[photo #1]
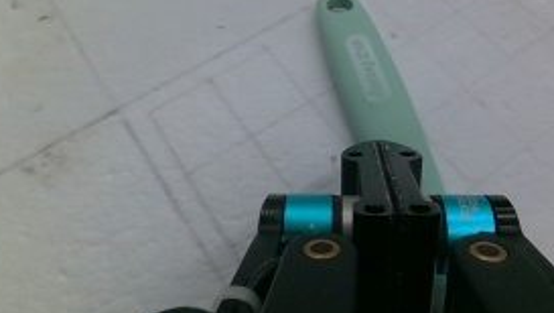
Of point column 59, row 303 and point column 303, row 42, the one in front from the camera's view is point column 59, row 303.
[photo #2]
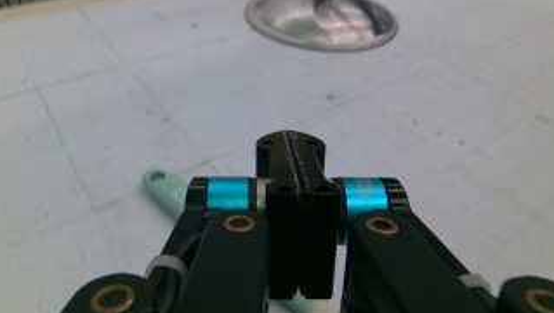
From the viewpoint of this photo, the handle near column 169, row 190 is 0.19 metres away.
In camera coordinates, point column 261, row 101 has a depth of 0.26 metres.
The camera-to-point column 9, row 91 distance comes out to 0.24 metres.
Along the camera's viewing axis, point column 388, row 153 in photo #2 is 0.23 metres out.
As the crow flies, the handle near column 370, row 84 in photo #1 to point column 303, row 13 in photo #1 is 0.04 metres.
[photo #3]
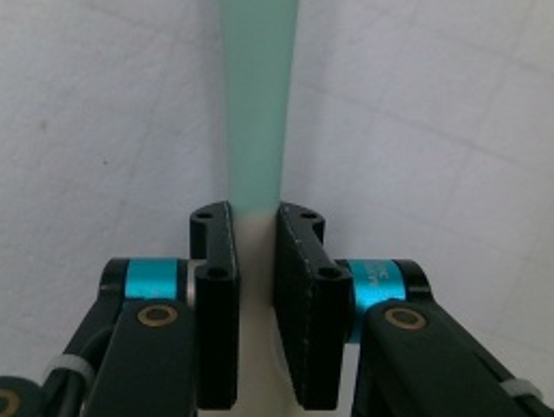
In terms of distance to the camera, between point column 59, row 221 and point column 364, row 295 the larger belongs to point column 59, row 221.
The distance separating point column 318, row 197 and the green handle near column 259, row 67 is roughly 0.03 metres.
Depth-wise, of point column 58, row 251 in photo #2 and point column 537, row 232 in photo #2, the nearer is point column 58, row 251 in photo #2.
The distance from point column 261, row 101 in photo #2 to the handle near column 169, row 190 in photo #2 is 0.10 metres.
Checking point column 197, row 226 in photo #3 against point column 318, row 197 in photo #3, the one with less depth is point column 197, row 226 in photo #3.
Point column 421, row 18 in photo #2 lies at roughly 0.40 metres from the camera.
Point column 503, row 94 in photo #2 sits 0.29 metres from the camera.
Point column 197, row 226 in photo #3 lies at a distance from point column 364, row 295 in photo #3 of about 0.03 metres.
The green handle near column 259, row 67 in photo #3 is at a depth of 0.09 metres.
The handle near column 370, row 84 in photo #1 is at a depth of 0.12 metres.
